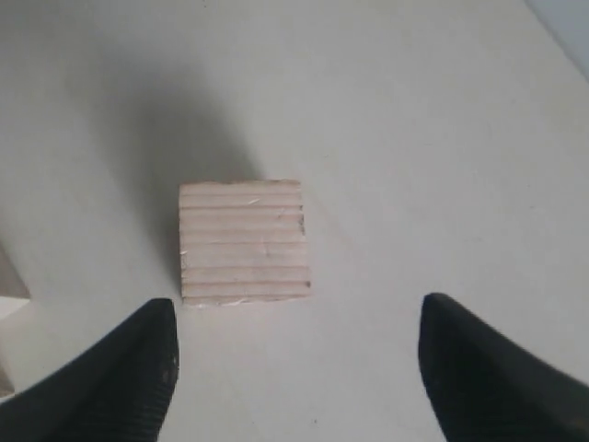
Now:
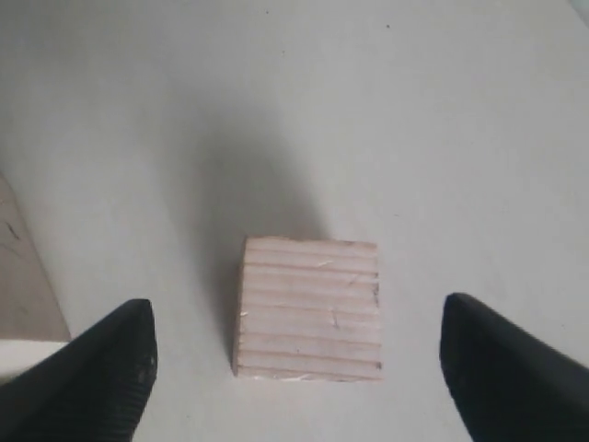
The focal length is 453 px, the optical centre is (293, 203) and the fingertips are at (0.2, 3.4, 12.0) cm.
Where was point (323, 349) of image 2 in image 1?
[258, 275]
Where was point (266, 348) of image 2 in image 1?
[207, 280]
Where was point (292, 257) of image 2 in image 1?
[223, 199]
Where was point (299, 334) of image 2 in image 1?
[236, 265]
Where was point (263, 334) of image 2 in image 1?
[203, 268]
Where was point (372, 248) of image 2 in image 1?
[295, 184]
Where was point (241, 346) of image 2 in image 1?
[184, 281]
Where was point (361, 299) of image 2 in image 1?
[288, 230]
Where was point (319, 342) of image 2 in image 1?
[254, 269]
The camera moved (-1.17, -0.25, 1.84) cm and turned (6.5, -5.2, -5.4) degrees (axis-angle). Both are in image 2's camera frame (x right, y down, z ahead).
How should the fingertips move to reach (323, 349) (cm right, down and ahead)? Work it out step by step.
Same point in image 1: (258, 275)
Lens distortion: small
Corrected for the turn = (258, 275) rotated by (-6.5, 5.2, 5.4) degrees = (290, 327)
Disparity in x = 290 - 323 = -33 px
Pixels from centre = 290 - 293 = -3 px
Depth = (focal length * move right - pixels from centre * move ahead) / disparity = (453 * (-1.17) - (-3) * 1.84) / (-33) = (-530.01 - (-5.52)) / (-33) = -524.49 / (-33) = 15.9 cm
Right of the camera = (x - centre x) * depth / focal length = (323 - 293) * 15.9 / 453 = 1.1 cm
Down from the camera = (y - centre y) * depth / focal length = (349 - 203) * 15.9 / 453 = 5.1 cm
From the fingertips = (right, down, depth) - fingertips = (1.1, 5.1, 15.9) - (0.2, 3.4, 12.0) = (0.9, 1.7, 3.9) cm
Would closing now pinch that exact spot? no
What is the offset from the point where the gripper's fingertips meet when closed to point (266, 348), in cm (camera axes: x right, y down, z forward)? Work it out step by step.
Same point in image 1: (207, 280)
Lens distortion: small
Corrected for the turn = (207, 280) rotated by (-6.5, 5.2, 5.4) degrees = (238, 326)
Disparity in x = 238 - 266 = -28 px
Pixels from centre = 238 - 293 = -55 px
Depth = (focal length * move right - pixels from centre * move ahead) / disparity = (453 * (-1.17) - (-55) * 1.84) / (-28) = (-530.01 - (-101.2)) / (-28) = -428.81 / (-28) = 15.3 cm
Right of the camera = (x - centre x) * depth / focal length = (266 - 293) * 15.3 / 453 = -0.9 cm
Down from the camera = (y - centre y) * depth / focal length = (348 - 203) * 15.3 / 453 = 4.9 cm
From the fingertips = (right, down, depth) - fingertips = (-0.9, 4.9, 15.3) - (0.2, 3.4, 12.0) = (-1.1, 1.5, 3.3) cm
Would closing now pinch that exact spot? no
